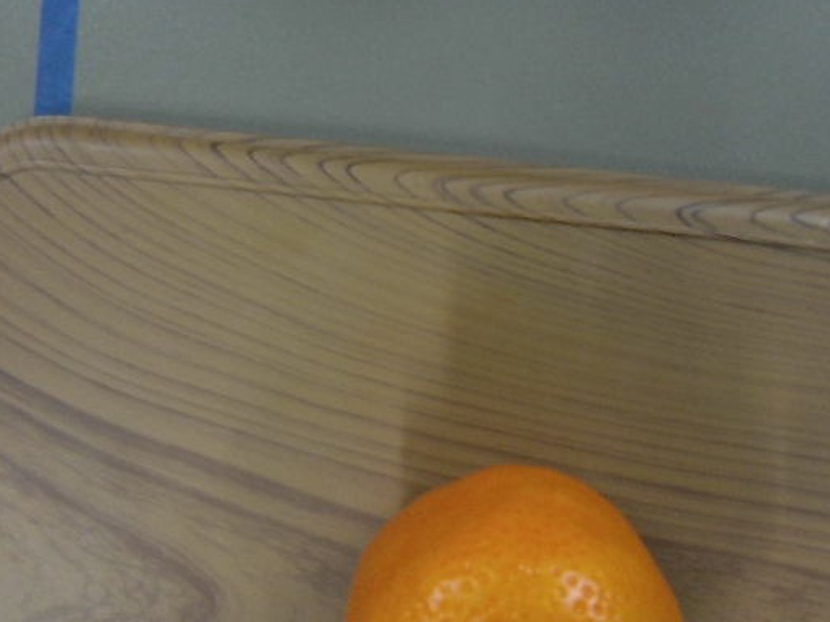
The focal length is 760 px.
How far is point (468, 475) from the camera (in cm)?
17.1
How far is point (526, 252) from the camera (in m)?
0.18
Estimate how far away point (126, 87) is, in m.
0.20
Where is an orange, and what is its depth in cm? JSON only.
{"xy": [508, 544], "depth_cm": 14.5}
